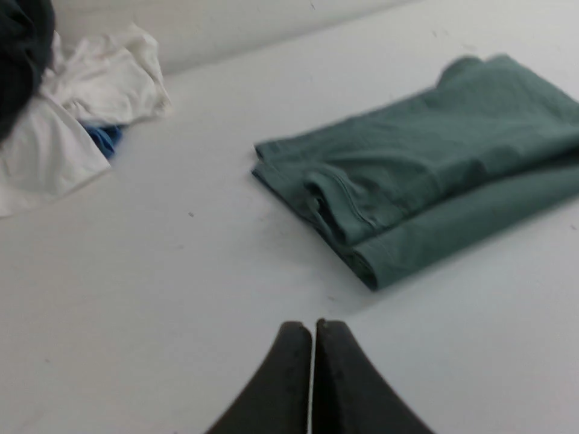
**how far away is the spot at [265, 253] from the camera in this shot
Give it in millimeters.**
474

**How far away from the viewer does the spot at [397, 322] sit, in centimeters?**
40.3

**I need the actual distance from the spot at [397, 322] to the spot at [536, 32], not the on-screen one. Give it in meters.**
0.592

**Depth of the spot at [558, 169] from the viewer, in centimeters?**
49.7

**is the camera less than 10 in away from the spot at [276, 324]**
Nope

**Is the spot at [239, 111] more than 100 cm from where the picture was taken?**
Nope

